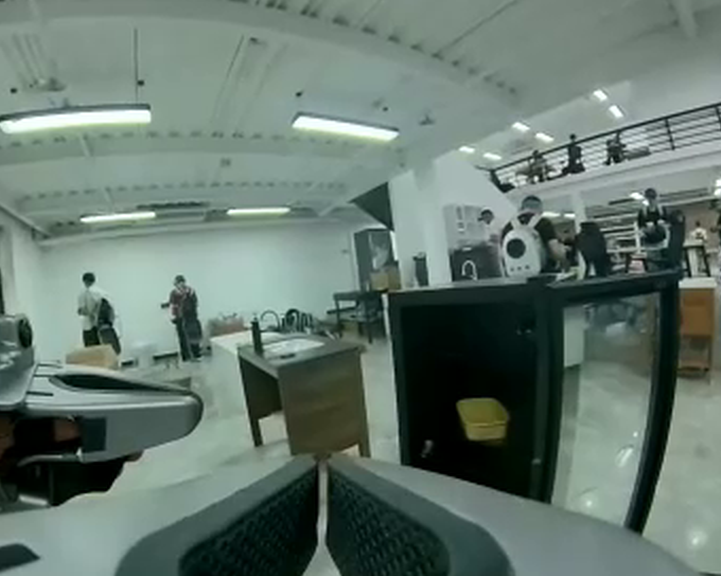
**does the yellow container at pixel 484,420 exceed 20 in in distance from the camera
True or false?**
true

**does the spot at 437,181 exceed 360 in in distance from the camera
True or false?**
false

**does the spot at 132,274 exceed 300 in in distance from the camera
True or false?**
false

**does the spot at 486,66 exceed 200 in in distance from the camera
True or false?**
false

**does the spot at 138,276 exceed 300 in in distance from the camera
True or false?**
false

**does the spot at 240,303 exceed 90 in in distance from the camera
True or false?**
true

